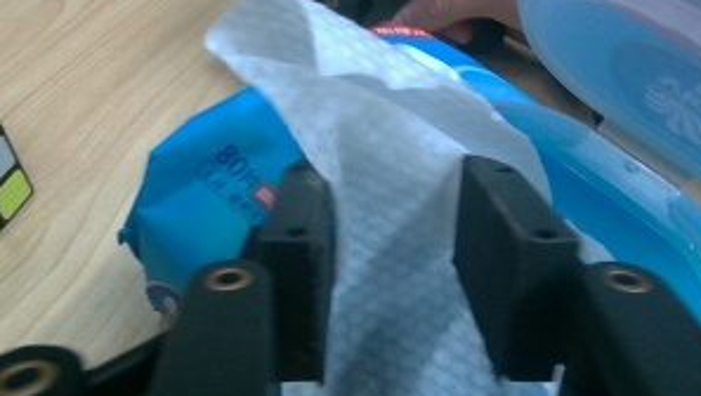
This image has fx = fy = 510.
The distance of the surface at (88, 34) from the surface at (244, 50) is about 18.2 centimetres.
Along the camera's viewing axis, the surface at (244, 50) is 10.9 centimetres out.
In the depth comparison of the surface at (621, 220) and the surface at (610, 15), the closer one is the surface at (610, 15).
